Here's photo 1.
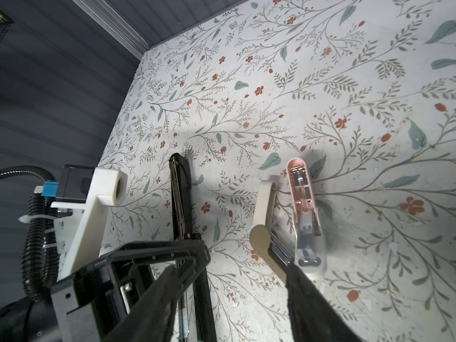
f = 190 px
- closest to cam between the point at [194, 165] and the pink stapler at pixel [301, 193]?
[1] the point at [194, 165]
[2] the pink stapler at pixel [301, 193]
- 2
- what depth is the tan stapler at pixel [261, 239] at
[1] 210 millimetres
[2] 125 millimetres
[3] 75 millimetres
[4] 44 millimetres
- 1
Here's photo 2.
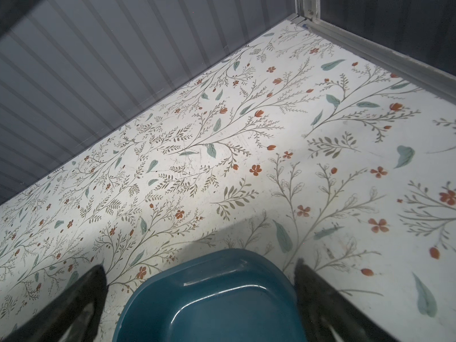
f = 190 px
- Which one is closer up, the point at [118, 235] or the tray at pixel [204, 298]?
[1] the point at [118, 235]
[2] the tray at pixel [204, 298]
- 2
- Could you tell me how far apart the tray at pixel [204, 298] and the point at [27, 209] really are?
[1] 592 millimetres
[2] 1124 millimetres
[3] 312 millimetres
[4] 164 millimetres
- 1
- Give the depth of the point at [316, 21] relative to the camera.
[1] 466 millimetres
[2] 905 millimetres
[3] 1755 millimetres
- 1
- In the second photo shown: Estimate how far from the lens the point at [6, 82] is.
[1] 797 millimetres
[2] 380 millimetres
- 2
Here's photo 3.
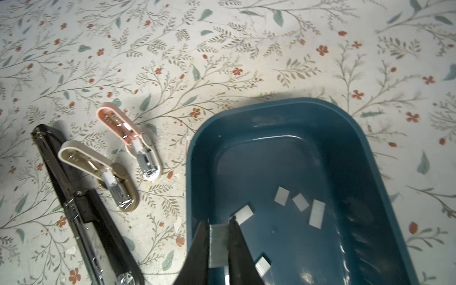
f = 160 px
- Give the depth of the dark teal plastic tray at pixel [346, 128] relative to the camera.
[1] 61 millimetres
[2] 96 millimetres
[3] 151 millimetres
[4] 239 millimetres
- 3
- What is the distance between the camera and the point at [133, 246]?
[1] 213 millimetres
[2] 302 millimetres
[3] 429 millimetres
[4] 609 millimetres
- 1
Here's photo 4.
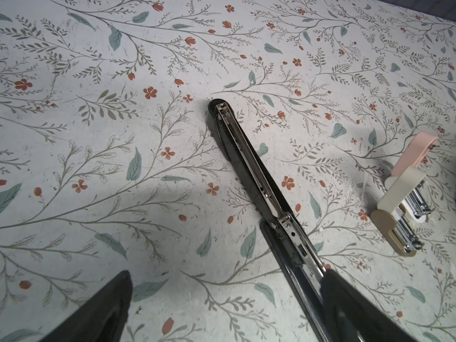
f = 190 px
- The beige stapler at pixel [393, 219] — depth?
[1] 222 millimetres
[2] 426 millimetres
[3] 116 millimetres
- 1
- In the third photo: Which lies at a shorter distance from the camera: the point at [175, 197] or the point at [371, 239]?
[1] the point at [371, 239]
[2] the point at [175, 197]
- 1
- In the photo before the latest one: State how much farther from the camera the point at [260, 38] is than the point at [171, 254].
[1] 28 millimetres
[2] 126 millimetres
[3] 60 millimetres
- 3
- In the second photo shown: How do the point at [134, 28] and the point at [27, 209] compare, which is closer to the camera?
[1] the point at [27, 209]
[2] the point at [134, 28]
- 2
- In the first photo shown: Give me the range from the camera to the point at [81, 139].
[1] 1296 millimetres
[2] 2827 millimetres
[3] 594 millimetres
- 3
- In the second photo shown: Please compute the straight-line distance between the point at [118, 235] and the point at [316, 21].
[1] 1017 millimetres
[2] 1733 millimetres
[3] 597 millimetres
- 3
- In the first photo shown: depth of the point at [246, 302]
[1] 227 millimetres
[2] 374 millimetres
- 1
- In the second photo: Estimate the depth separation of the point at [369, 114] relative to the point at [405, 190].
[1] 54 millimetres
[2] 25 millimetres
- 1
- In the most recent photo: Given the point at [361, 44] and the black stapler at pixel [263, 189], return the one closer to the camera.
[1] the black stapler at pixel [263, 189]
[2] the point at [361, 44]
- 1
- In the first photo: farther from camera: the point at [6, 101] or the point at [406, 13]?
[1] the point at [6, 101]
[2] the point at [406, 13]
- 1
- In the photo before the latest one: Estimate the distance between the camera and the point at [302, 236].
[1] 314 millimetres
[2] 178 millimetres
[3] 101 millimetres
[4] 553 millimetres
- 2
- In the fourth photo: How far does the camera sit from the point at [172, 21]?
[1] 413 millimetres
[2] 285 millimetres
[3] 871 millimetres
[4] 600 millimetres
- 2
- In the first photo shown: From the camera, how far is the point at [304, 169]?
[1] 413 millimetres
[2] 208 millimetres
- 2
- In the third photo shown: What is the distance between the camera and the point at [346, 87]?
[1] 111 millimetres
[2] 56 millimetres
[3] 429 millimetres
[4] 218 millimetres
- 4
